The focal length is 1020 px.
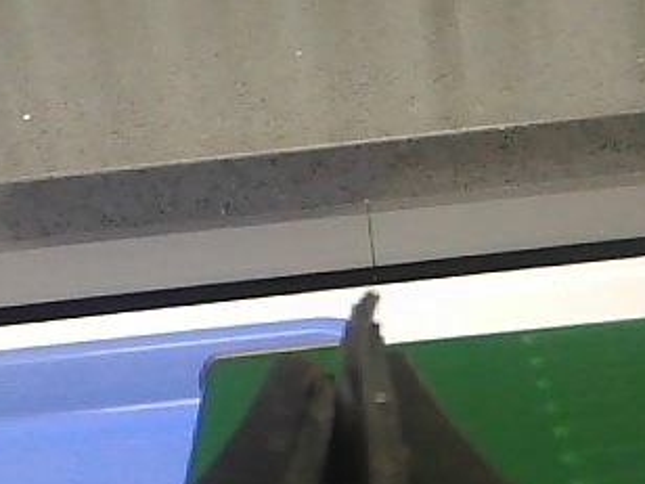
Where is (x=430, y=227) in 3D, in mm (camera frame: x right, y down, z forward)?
(65, -9, 620)

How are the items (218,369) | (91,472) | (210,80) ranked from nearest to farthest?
1. (218,369)
2. (91,472)
3. (210,80)

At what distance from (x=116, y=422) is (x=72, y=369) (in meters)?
0.036

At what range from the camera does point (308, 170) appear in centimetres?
59.6

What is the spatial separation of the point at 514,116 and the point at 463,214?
66 mm

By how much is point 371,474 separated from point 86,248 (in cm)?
55.4

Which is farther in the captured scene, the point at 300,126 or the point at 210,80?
the point at 210,80

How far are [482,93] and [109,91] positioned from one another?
10.59 inches

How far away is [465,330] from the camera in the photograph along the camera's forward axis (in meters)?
0.570

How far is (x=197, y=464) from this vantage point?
15.80 inches

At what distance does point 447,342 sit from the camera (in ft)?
1.451

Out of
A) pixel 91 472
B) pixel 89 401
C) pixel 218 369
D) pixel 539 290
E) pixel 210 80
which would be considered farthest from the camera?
pixel 210 80

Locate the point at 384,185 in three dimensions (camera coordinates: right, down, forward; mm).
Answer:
(36, -33, 600)

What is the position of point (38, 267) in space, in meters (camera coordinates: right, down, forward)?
(-0.173, 0.015, 0.631)

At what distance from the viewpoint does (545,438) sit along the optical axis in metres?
0.378

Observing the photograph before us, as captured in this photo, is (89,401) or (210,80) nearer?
(89,401)

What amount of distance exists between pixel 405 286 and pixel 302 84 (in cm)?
16.5

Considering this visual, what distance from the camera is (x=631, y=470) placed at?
1.171 ft

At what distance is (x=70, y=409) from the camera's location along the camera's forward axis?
0.542 metres

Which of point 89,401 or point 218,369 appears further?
point 89,401

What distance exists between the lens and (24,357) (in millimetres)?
544

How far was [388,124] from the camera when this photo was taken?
60.7 centimetres

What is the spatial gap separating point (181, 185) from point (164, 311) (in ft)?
0.277
